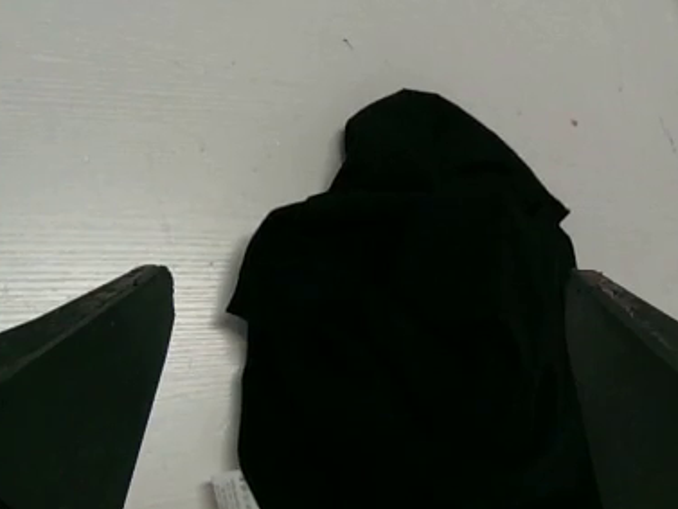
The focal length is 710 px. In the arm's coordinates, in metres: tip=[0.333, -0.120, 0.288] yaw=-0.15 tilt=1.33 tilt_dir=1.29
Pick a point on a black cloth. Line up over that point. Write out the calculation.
Black cloth: pixel (414, 457)
Where the gripper would land: (152, 419)
Gap right in the picture ≈ 0.141 m
Gap up in the picture ≈ -0.014 m
Picture right, in the arm's axes = (cos(yaw), sin(yaw)) = (cos(-0.15), sin(-0.15)) = (0.989, -0.149)
Picture up, in the arm's axes = (-sin(yaw), cos(yaw)) = (0.149, 0.989)
Move = gap right × picture right + gap up × picture up = 0.141 × (0.989, -0.149) + (-0.014) × (0.149, 0.989) = (0.137, -0.035) m
New position = tip + move = (0.333, -0.120) + (0.137, -0.035) = (0.470, -0.155) m
Distance to move = √(0.137² + (-0.035)²) = 0.141 m
Lined up before moving (within 0.02 m)? 0.141 ≥ 0.02, so no
